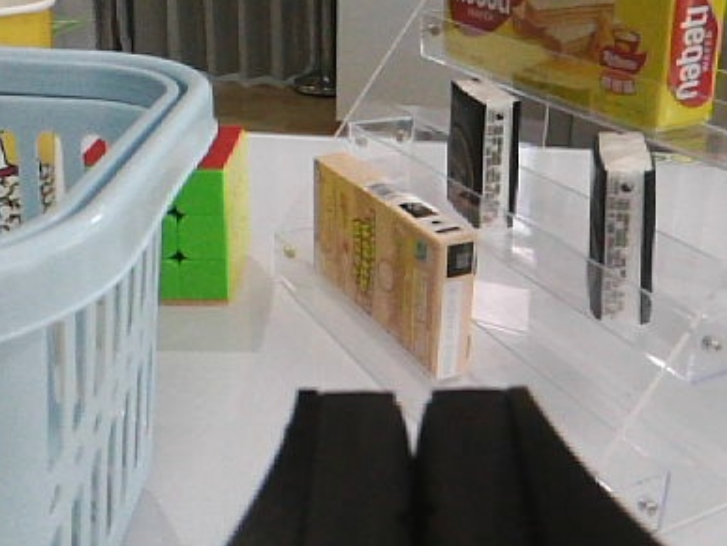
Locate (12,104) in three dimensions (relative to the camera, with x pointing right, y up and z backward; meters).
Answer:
(-0.145, 0.070, -0.387)

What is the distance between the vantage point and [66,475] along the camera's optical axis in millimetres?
287

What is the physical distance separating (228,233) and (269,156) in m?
0.298

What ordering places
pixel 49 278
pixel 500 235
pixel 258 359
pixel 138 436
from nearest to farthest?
pixel 49 278 < pixel 138 436 < pixel 500 235 < pixel 258 359

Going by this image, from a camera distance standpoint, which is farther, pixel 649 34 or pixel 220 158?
pixel 220 158

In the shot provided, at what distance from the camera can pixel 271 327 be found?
1.848 ft

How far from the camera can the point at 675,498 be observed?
0.426 metres

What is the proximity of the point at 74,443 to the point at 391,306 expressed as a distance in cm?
26.2

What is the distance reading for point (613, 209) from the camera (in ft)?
1.297

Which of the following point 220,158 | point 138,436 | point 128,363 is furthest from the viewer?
point 220,158

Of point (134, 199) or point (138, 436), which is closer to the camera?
point (134, 199)

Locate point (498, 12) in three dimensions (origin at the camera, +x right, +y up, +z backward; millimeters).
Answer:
(79, 153, -532)

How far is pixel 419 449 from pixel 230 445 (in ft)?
1.201

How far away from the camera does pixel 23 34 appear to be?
55.0cm

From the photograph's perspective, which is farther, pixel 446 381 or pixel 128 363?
pixel 446 381

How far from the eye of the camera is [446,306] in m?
0.481

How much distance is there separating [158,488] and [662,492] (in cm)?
22.2

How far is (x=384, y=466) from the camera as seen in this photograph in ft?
0.325

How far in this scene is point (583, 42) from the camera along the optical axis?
0.473 metres

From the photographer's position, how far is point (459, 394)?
4.51 inches

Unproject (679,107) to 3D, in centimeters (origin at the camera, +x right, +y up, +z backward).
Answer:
(15.4, 8.1, -44.4)

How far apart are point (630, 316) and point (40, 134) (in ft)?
0.863

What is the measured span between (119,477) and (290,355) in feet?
0.609
